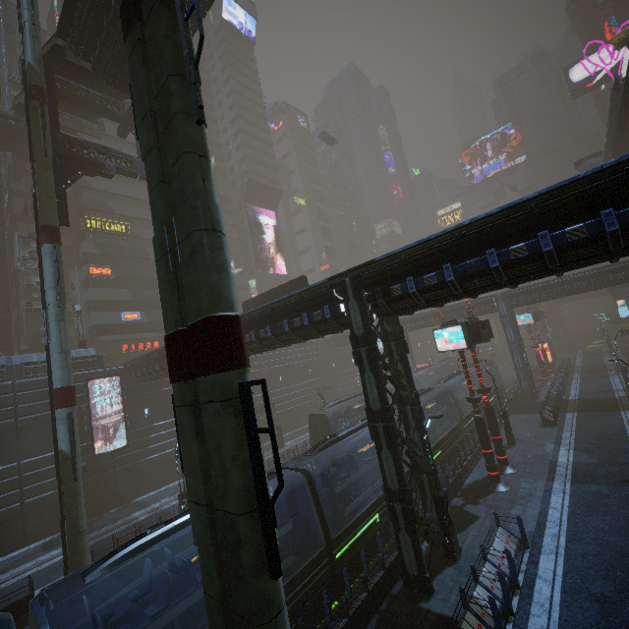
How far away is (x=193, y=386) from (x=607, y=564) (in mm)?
15357

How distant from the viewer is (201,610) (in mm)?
10625

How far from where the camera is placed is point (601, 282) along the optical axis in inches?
1191

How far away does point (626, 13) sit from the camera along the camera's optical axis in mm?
65812

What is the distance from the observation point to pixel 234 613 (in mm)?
6258

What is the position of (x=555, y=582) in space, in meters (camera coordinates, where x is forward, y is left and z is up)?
(10.73, -8.23, -9.13)

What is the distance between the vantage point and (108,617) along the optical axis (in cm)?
824

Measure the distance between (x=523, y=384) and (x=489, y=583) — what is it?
96.2 feet

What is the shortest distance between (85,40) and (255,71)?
65.3m

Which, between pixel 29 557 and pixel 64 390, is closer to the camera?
pixel 64 390

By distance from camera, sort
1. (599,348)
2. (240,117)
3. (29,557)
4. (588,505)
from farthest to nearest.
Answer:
(240,117) → (599,348) → (29,557) → (588,505)

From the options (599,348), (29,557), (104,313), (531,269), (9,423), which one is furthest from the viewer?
(599,348)

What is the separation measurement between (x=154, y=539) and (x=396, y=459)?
27.0 ft

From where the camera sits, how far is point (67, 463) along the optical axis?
1579 cm

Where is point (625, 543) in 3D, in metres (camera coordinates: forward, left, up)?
(11.77, -11.64, -8.59)

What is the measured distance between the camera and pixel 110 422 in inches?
1112

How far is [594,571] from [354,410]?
745 inches

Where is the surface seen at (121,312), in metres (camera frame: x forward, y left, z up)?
(39.75, 24.41, 0.31)

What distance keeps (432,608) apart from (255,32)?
97.0m

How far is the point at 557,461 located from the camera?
19203 mm

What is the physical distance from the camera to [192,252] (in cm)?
638

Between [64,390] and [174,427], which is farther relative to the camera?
[174,427]

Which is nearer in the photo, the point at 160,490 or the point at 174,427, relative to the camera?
the point at 160,490
